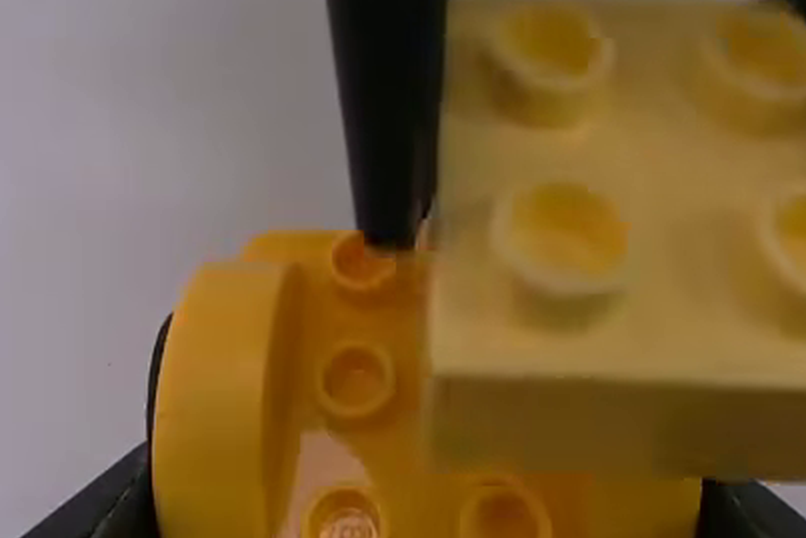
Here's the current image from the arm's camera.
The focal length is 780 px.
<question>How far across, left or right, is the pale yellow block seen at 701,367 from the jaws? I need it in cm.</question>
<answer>1.8 cm to the right</answer>
